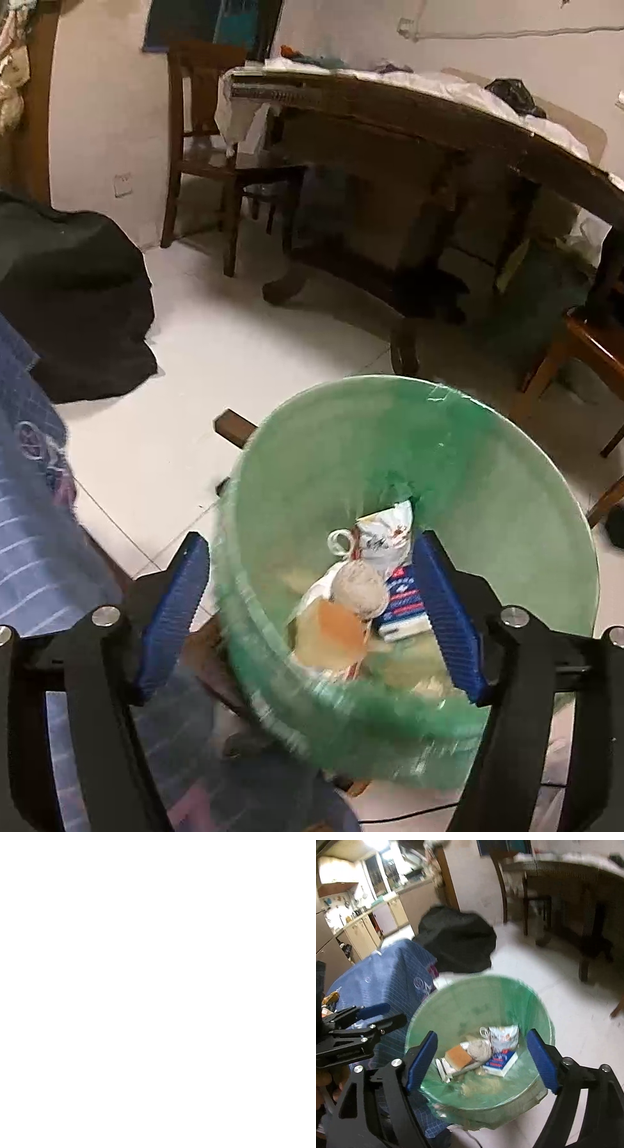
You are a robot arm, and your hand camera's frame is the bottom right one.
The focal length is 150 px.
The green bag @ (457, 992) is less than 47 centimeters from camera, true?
yes
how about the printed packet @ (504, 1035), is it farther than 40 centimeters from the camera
no
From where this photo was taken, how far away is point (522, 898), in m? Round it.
1.08 meters
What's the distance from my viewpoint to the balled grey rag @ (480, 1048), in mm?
297 millimeters
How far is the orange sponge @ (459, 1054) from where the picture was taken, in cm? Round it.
29 centimeters
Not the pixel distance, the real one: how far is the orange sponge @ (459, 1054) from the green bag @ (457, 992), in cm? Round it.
13 centimeters
